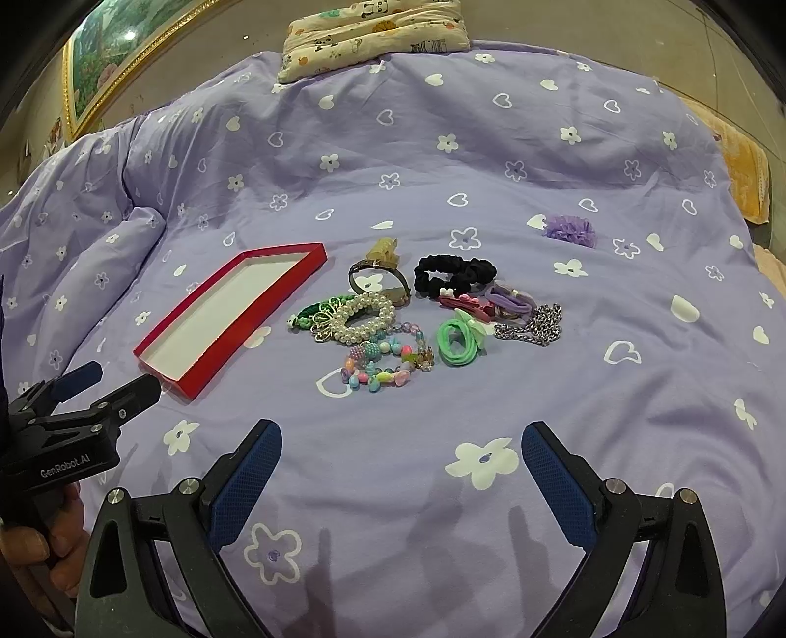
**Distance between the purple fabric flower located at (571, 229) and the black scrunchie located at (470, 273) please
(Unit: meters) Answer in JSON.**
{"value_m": 0.174}

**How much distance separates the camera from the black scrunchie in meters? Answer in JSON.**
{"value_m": 0.294}

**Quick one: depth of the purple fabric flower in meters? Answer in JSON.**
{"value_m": 0.330}

